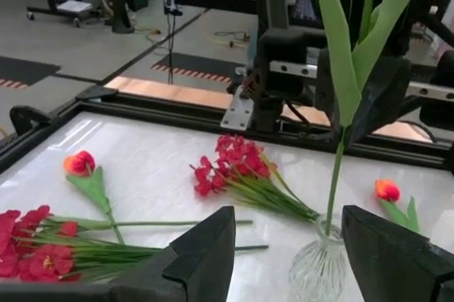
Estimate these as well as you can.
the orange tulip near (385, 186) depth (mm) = 472
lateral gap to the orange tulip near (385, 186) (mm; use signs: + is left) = -184
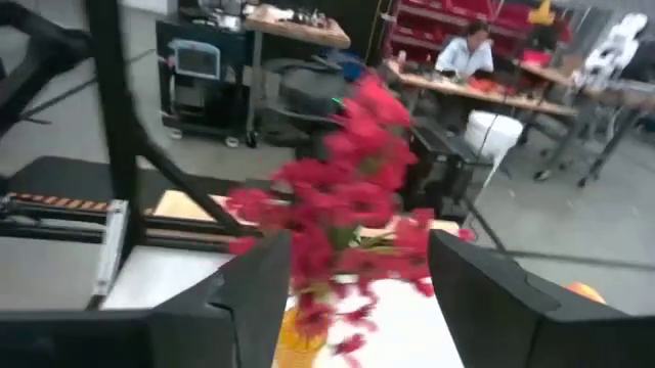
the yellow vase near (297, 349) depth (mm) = 435
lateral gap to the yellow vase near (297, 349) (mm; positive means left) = +53
